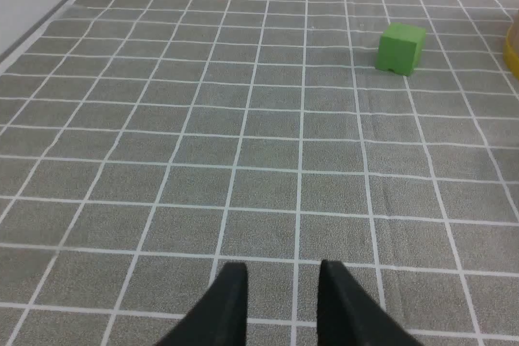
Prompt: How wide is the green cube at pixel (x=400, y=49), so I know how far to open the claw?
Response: 40 mm.

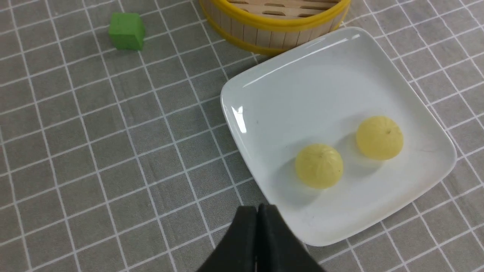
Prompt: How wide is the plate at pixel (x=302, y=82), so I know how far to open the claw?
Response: 242 mm.

